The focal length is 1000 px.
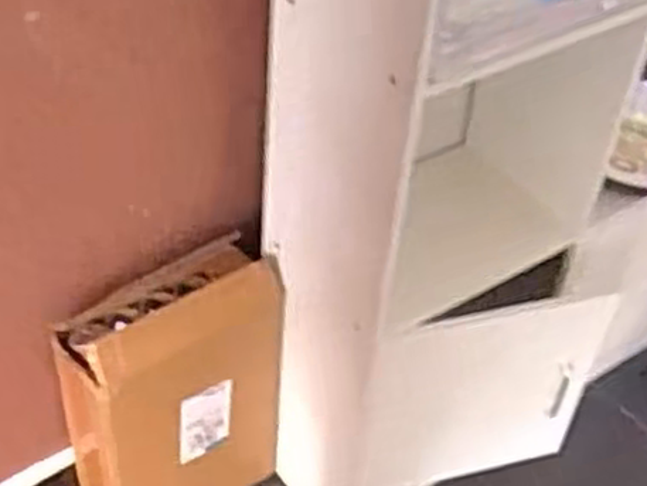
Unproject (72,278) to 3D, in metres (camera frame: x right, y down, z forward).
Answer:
(-0.289, 0.041, 1.152)

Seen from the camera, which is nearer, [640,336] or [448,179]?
[448,179]

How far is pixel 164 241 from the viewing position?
1.201 meters

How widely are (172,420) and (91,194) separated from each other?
32.1 cm

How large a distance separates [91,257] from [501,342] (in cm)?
49.4

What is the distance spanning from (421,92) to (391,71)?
0.164 feet

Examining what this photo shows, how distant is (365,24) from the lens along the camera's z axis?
3.065ft

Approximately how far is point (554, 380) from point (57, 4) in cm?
74.2

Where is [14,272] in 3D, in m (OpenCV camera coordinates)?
(-0.341, 0.033, 1.105)

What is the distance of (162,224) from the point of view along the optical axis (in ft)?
3.903

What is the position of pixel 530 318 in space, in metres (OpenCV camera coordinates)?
(0.246, 0.089, 1.181)

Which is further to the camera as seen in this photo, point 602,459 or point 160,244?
point 602,459

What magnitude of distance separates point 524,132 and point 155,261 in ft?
1.601

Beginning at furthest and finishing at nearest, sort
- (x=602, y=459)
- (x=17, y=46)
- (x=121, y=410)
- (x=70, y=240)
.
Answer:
(x=602, y=459), (x=121, y=410), (x=70, y=240), (x=17, y=46)

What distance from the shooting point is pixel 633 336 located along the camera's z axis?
5.269ft

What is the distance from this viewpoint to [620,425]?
1578mm

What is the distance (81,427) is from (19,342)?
0.180 meters

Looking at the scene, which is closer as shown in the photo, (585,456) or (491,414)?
(491,414)

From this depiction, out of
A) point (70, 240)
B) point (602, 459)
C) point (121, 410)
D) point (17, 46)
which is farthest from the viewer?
point (602, 459)

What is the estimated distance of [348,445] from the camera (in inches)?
49.64

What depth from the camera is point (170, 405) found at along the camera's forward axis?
1250 mm

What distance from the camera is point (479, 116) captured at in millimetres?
1306

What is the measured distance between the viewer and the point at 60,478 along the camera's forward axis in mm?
1328
